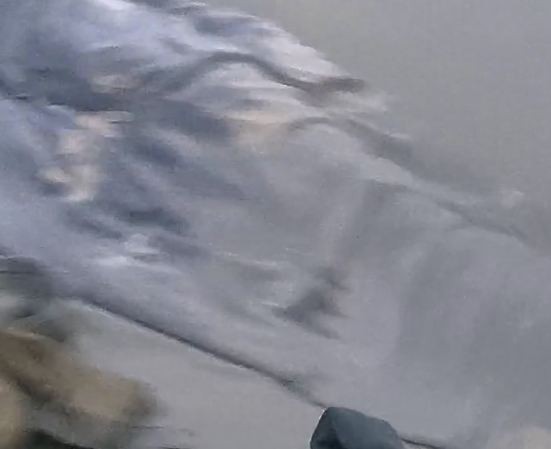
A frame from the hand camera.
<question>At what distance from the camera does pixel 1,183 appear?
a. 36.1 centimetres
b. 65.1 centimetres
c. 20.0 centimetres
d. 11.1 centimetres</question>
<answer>b</answer>
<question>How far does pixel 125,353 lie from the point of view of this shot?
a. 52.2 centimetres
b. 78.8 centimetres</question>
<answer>a</answer>
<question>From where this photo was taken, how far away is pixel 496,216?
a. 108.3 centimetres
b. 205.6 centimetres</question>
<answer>a</answer>
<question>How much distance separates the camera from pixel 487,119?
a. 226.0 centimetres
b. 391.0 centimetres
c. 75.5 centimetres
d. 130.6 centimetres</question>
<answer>d</answer>
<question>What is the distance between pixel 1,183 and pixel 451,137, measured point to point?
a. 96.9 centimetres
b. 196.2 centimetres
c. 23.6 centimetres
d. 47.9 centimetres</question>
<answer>a</answer>
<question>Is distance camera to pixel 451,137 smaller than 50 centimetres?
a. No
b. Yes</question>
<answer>a</answer>
